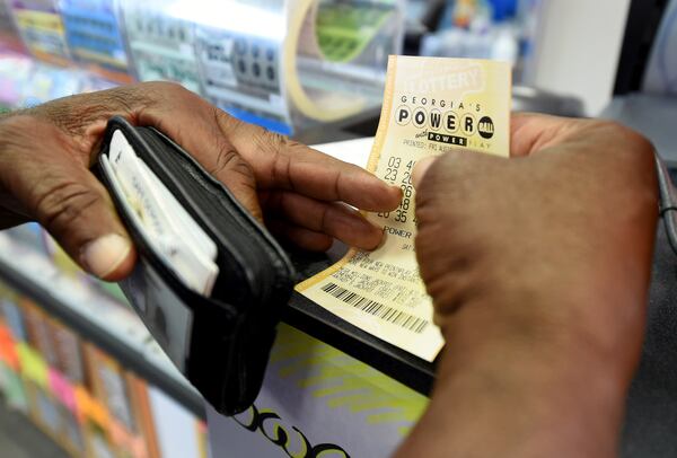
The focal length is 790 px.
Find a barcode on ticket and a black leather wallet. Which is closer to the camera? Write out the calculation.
Barcode on ticket: pixel (377, 308), depth: about 39.0 cm
Black leather wallet: pixel (238, 289), depth: about 31.7 cm
Compare the depths: 31.7 < 39.0
Answer: black leather wallet
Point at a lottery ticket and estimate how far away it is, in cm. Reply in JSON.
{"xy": [398, 144], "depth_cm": 42.9}
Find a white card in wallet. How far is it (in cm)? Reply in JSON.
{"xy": [161, 218], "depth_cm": 33.9}
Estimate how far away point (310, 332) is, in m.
0.39
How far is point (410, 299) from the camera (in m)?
0.40
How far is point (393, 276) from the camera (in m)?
0.41
